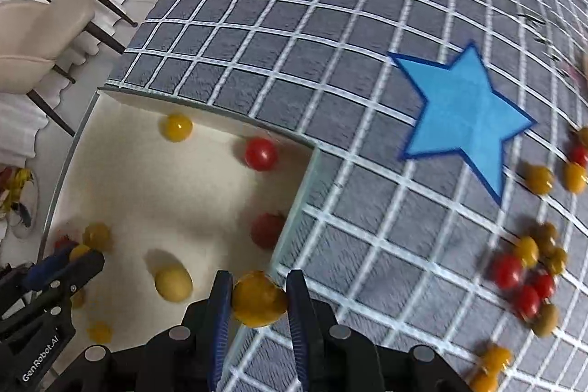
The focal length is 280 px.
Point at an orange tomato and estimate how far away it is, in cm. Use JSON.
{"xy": [258, 298], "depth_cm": 10.4}
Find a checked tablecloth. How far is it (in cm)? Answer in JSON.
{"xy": [356, 89], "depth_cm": 17.8}
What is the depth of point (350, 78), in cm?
18.0
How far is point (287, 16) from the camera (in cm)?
20.2
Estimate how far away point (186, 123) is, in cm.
19.8
